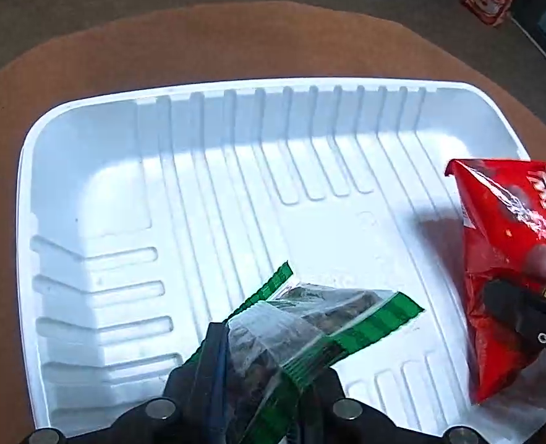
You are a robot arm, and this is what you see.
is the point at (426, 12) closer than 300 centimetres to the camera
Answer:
Yes.
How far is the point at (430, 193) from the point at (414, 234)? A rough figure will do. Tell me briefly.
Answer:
As the crow flies, the point at (430, 193) to the point at (414, 234) is 3 centimetres.
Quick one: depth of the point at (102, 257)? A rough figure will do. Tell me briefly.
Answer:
Along the camera's viewing axis, the point at (102, 257) is 14 centimetres out.
